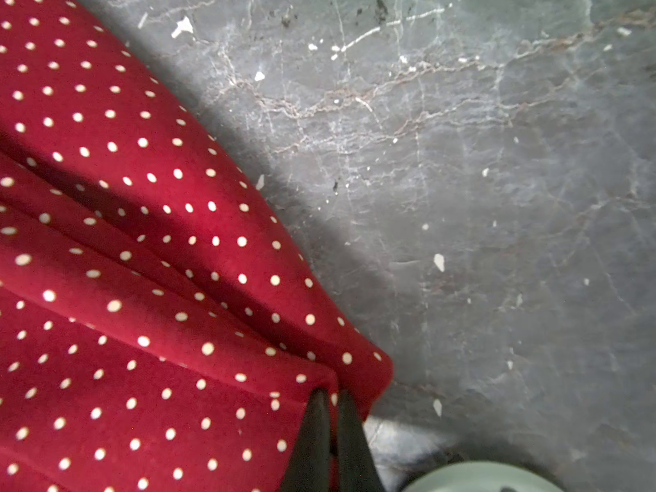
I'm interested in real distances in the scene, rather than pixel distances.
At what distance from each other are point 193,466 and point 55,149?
0.13 meters

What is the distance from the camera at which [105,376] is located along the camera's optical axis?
0.11 m

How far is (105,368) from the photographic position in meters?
0.11

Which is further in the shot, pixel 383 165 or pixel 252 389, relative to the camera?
pixel 383 165

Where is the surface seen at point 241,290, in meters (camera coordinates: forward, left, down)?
(0.105, 0.032, 0.016)

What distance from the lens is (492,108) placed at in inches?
4.28

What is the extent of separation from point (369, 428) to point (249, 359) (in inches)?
2.48

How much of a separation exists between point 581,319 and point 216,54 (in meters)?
0.19

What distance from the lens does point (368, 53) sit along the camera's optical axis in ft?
0.38

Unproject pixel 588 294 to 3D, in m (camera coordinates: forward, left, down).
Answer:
(0.104, -0.100, 0.018)

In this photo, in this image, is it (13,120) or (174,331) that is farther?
(13,120)

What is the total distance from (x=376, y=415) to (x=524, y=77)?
0.465ft

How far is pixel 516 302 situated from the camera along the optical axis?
10.8 cm

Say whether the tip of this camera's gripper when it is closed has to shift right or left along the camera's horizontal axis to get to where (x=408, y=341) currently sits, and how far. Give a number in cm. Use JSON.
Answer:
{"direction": "right", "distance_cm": 3.1}

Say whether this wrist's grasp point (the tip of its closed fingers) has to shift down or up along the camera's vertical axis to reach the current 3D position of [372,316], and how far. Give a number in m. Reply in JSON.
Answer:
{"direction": "up", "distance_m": 0.023}

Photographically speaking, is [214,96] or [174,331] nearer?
[174,331]

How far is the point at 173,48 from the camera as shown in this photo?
0.13 m

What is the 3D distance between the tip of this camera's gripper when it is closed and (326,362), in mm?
13

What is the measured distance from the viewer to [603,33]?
10.2 cm

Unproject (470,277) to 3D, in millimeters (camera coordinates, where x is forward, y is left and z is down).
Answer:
(111, -58, 12)

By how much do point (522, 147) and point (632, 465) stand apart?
12.0cm

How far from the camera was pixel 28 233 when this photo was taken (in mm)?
104

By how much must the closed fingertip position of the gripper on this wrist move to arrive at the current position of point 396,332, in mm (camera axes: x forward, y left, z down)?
(21, -27, -16)

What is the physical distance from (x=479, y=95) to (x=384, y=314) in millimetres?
91

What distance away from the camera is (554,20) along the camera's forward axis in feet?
0.34
